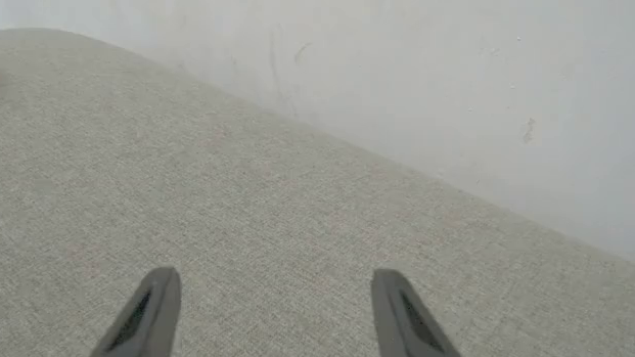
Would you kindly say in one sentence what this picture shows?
The picture shows two gripper fingers in front of a plain grey-beige fabric surface, with a scuffed pale wall behind it.
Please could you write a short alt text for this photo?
Empty gripper facing a grey-beige fabric surface beside a marked pale wall.
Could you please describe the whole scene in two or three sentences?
A grey-beige, woven-looking fabric surface fills most of the view, with its edge sloping down from the upper left to the right. Behind it is a pale wall with a few scuffs and marks. Two dark gripper fingers reach in from the bottom edge, with nothing held between them.
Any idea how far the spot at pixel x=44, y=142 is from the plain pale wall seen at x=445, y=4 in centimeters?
Roughly 30.9 cm.
